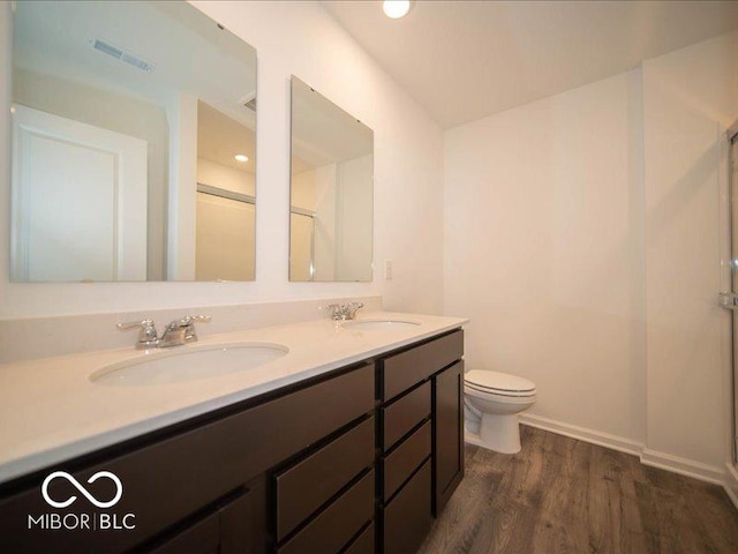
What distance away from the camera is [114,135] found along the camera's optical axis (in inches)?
32.9

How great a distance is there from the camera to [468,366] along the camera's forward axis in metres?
2.42

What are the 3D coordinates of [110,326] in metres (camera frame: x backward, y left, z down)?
(-0.79, 0.71, 0.14)

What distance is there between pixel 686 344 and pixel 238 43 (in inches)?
105

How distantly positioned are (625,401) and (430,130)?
2.36 metres

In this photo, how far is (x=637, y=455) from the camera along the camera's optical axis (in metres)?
1.75

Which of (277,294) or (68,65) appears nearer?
(68,65)

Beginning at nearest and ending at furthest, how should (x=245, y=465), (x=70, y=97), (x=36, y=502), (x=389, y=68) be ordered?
(x=36, y=502) → (x=245, y=465) → (x=70, y=97) → (x=389, y=68)

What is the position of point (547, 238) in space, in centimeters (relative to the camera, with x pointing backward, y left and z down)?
(-209, -131, -28)

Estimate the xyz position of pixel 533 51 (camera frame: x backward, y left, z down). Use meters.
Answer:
(-1.68, -0.97, -1.33)

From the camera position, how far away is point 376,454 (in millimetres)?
868

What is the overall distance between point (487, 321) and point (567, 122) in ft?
5.12

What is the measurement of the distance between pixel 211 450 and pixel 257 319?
2.18 ft

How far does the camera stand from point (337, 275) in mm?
1541

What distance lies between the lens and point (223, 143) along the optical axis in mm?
1075

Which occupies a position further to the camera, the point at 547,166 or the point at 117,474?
the point at 547,166

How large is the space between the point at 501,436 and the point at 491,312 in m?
0.90

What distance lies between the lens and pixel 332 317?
1.40 meters

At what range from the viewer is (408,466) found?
997mm

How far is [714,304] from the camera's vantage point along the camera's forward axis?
5.05 ft

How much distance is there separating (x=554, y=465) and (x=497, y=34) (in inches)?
96.5

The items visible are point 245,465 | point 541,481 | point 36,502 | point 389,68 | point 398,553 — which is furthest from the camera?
point 389,68
